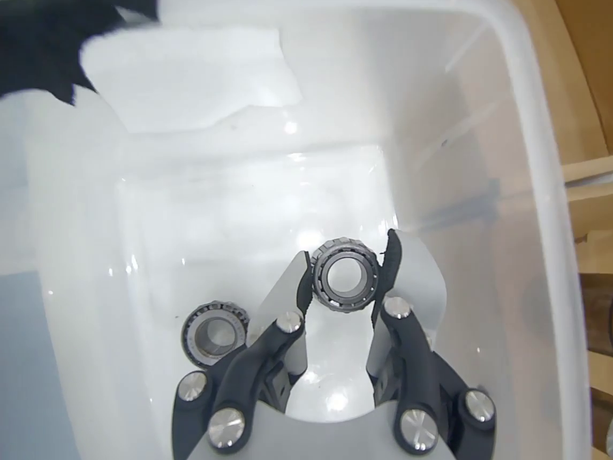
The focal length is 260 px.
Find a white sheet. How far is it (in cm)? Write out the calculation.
Pixel: (188, 81)
Edges: (96, 91), (284, 58)
Size in the image = sqrt((284 - 96)**2 + (91 - 58)**2) = 191 px
True size ~ 6.8 cm
Distance = focal length * true size / size in the image = 260 * 6.8 / 191 = 9.3 cm
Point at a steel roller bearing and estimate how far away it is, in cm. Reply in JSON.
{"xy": [345, 280], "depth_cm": 12.1}
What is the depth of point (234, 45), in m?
0.081
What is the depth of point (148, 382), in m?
0.146
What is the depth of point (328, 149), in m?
0.166
